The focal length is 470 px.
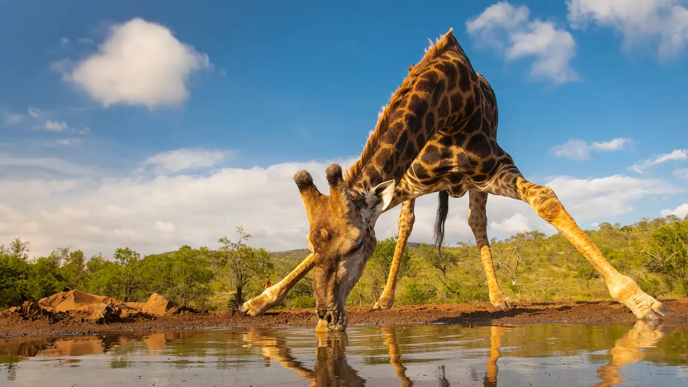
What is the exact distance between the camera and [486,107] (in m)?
8.55

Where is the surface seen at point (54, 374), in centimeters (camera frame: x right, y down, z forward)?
(-213, 133, 346)

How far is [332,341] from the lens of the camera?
501cm

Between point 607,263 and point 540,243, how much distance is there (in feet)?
175

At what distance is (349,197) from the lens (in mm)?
5184

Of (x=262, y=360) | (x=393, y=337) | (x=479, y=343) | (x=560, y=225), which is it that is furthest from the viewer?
(x=560, y=225)

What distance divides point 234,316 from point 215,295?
33.7 metres

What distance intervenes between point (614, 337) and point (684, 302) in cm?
528

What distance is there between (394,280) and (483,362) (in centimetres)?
734

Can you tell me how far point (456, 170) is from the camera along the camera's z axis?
8266 mm

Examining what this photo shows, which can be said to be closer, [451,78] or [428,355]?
[428,355]

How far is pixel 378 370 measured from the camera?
10.7 ft

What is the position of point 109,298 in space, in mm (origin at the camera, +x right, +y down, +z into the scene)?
(-6163, 2760, 12359)

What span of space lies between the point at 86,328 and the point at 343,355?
254 inches

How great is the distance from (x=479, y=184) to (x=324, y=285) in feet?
14.7

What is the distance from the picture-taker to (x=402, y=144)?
250 inches

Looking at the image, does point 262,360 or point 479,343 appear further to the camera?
point 479,343

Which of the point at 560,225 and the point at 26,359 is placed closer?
the point at 26,359

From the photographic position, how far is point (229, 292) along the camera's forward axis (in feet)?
140

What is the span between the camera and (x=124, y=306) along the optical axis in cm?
1122

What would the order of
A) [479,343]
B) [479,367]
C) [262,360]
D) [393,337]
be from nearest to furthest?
[479,367] → [262,360] → [479,343] → [393,337]

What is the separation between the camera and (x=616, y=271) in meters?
6.73

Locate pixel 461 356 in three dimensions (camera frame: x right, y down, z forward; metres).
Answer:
(0.95, 1.31, 3.80)
